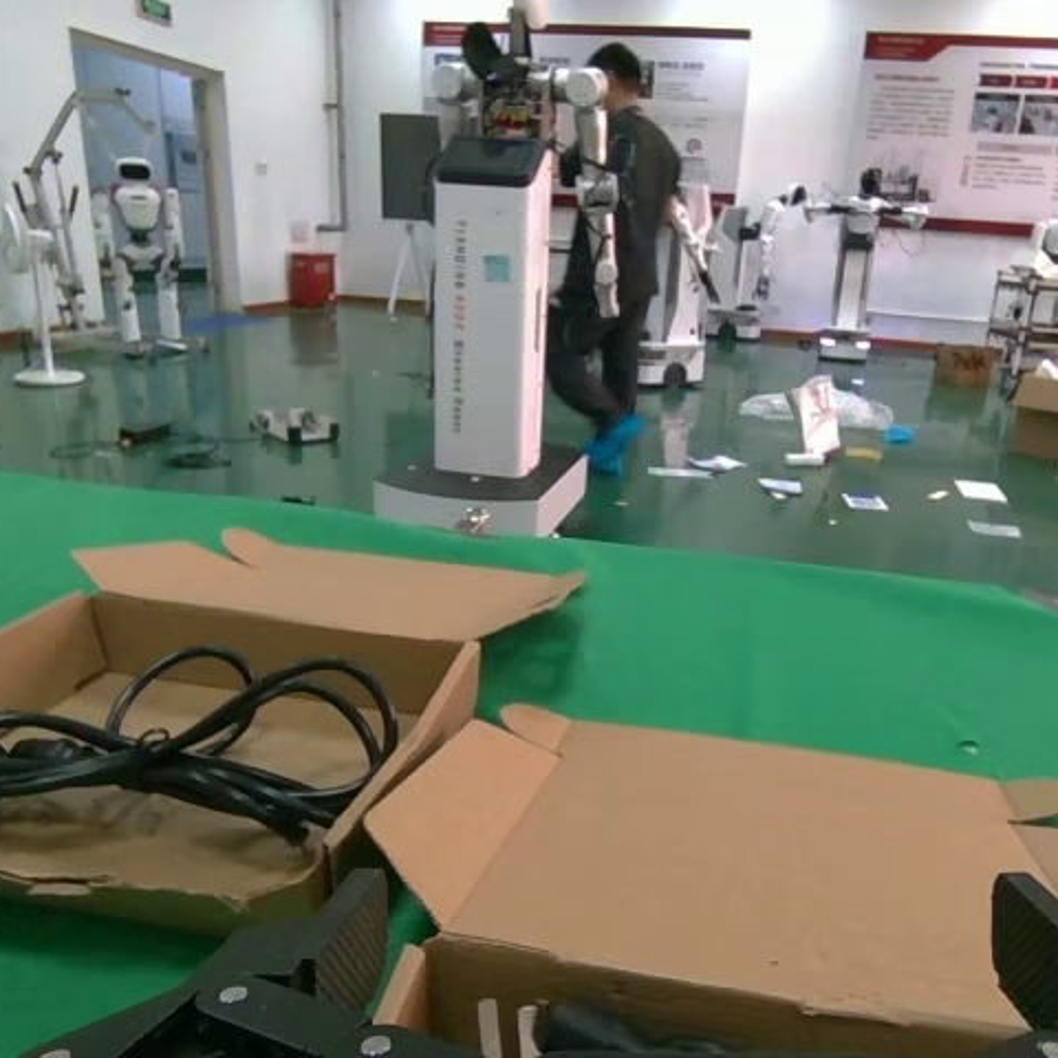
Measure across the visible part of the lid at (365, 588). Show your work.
Actual span ≈ 31.2 cm
Edges: (76, 551), (544, 612)
Span in the image = √((544 - 76)² + (612 - 551)²) = 472 px
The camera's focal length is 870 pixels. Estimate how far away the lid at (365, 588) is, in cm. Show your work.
Depth = focal length · actual span / span in the image = 870 · 31.2 / 472 = 57.5 cm
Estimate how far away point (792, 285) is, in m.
6.591
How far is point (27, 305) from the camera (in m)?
5.087
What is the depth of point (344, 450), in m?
3.928
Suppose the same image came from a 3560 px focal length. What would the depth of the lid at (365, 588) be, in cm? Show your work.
Depth = focal length · actual span / span in the image = 3560 · 31.2 / 472 = 235.3 cm
